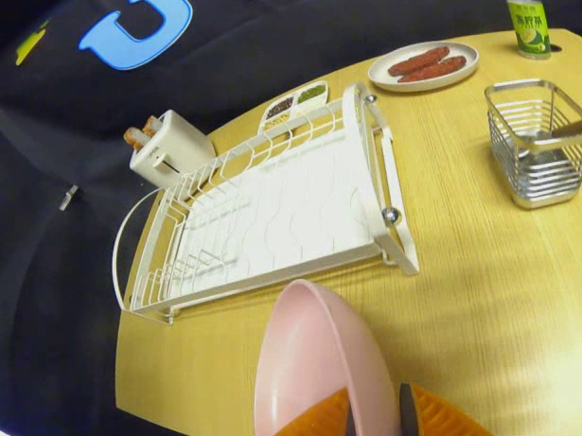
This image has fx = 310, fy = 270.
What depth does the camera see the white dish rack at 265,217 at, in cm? Approximately 42 centimetres
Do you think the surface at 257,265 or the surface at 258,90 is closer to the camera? The surface at 257,265
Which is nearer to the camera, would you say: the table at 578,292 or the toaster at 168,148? The table
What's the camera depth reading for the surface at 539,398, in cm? Approximately 13 centimetres
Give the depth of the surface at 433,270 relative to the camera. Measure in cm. Approximately 25 centimetres
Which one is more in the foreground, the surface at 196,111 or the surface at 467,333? The surface at 467,333
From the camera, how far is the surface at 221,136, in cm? Approximately 73 centimetres
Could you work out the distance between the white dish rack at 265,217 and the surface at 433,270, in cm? Approximately 24 centimetres
